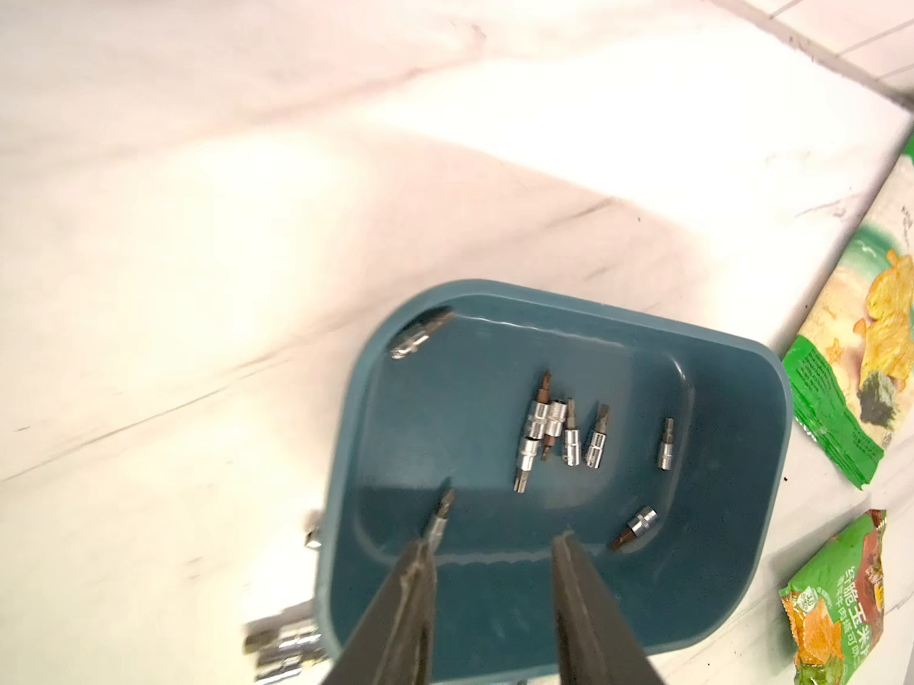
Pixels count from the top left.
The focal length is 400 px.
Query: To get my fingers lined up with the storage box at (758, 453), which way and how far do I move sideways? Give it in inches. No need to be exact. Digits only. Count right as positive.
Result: +6
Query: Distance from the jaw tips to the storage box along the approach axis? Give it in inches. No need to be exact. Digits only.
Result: 4
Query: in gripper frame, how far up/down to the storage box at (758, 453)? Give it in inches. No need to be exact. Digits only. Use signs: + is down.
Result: +3
